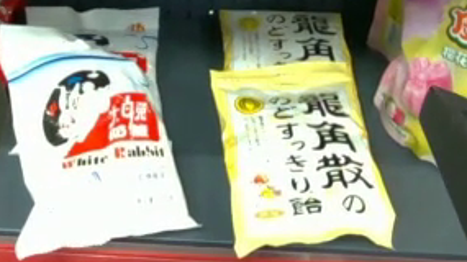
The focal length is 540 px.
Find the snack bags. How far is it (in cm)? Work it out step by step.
Pixel: (89, 126)
Edge pixels: (16, 138), (159, 114)
Span in pixels = sqrt((159 - 16)^2 + (138 - 114)^2) = 145 px
True span: about 10.2 cm
Distance = focal length * true span / span in pixels = 540 * 10.2 / 145 = 38.0 cm
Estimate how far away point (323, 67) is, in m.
0.437
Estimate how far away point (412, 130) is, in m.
0.396
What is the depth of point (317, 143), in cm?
38.3
